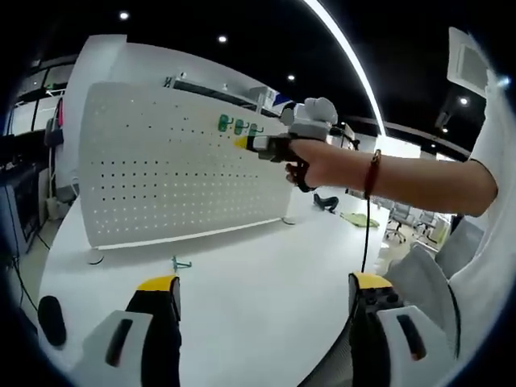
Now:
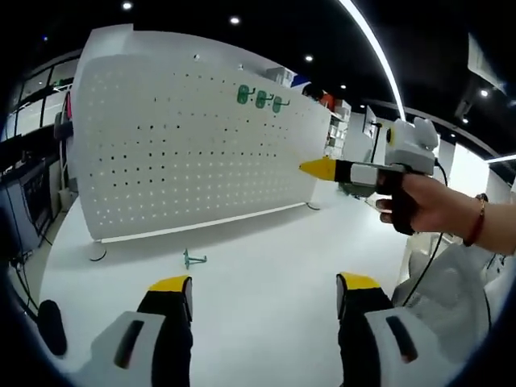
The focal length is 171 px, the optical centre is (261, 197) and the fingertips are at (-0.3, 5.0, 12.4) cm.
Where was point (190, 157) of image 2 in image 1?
[178, 178]
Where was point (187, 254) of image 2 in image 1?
[175, 260]
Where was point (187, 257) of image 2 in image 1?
[175, 262]
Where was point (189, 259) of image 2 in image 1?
[176, 264]
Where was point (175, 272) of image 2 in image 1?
[163, 273]
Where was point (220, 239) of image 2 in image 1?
[205, 249]
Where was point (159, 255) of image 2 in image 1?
[151, 261]
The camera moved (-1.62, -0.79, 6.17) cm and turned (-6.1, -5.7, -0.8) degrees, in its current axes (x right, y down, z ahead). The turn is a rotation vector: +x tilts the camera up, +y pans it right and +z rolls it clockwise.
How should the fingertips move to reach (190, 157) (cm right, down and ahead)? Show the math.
In image 1: (178, 178)
Lens distortion: small
Corrected for the turn = (178, 178) rotated by (6.1, 5.7, 0.8) degrees = (197, 159)
Disparity in x = 197 - 190 = 7 px, too small to triangulate
Depth by eye ≈ 31.4 cm
Right of the camera ≈ -14.2 cm
Down from the camera ≈ -8.0 cm
Offset = (right, down, depth) - fingertips = (-14.2, -8.0, 31.4) - (-0.3, 5.0, 12.4) = (-13.9, -13.0, 19.0) cm
Between the fingers? no
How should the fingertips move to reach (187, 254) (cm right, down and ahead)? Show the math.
In image 1: (175, 260)
Lens distortion: too large to triangulate
Depth by eye ≈ 27.4 cm
Right of the camera ≈ -13.2 cm
Down from the camera ≈ 10.2 cm
Offset = (right, down, depth) - fingertips = (-13.2, 10.2, 27.4) - (-0.3, 5.0, 12.4) = (-12.9, 5.2, 15.0) cm
Between the fingers? no
